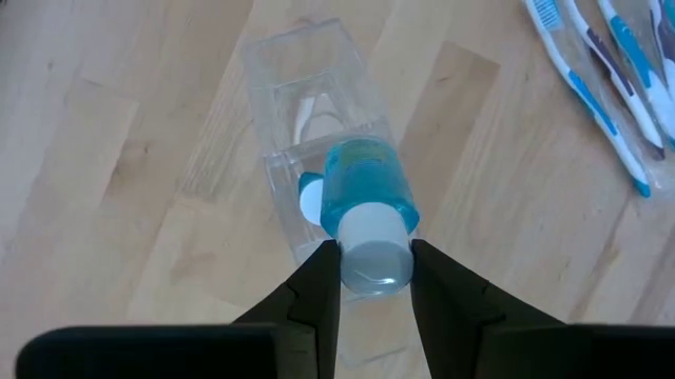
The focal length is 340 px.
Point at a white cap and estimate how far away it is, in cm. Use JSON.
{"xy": [371, 230], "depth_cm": 9.7}
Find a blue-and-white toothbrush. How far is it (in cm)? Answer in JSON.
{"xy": [657, 94], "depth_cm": 25.7}
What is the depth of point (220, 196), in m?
0.244
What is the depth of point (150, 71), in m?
0.235
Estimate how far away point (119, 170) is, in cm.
23.8
